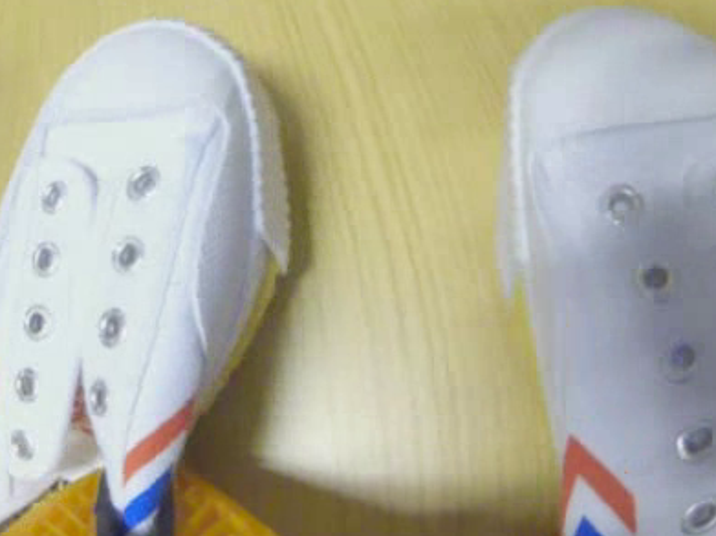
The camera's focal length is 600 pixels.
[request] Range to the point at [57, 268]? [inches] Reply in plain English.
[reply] The camera is separated from the point at [57, 268] by 5.1 in.
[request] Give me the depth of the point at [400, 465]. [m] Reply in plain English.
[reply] The depth of the point at [400, 465] is 0.165 m.
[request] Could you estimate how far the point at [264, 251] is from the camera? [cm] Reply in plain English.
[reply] The range from the camera to the point at [264, 251] is 13.8 cm.
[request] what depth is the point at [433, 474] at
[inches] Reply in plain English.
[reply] In camera coordinates, the point at [433, 474] has a depth of 6.4 in.
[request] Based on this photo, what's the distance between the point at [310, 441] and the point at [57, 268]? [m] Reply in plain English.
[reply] The segment joining the point at [310, 441] and the point at [57, 268] has a length of 0.093 m.
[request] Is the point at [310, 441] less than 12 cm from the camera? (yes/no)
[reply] No
